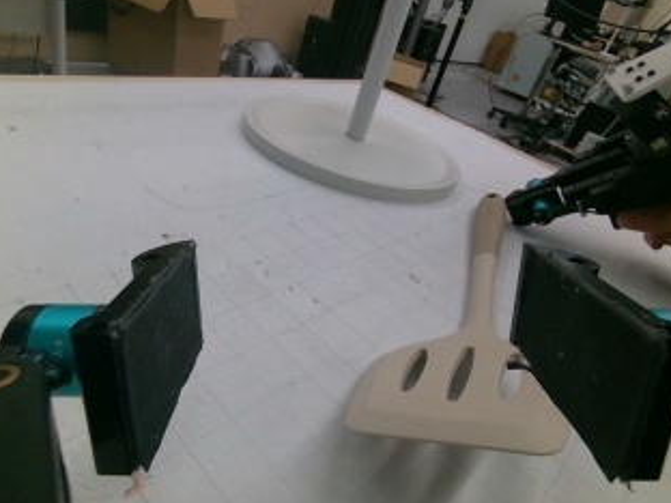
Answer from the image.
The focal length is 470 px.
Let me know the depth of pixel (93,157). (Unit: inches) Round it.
12 inches

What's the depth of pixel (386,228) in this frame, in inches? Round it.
13 inches

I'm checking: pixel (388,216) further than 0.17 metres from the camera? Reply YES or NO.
YES

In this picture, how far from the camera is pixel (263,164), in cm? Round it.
36 centimetres

